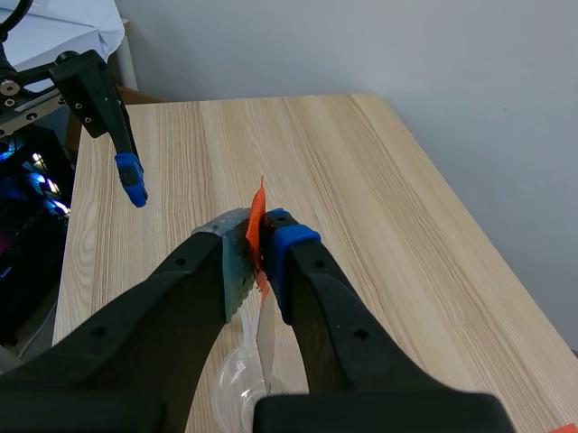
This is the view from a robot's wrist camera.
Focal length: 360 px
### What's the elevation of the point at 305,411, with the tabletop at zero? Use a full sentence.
The point at 305,411 is 363 millimetres above the tabletop.

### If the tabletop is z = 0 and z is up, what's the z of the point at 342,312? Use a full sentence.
Measured up from the tabletop, the point at 342,312 is at 345 millimetres.

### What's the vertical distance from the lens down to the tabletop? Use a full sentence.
The lens's height over the tabletop is 411 millimetres.

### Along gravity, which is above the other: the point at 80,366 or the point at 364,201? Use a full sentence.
The one that's higher is the point at 80,366.

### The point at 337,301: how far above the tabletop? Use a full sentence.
Relative to the tabletop, the height of the point at 337,301 is 344 millimetres.

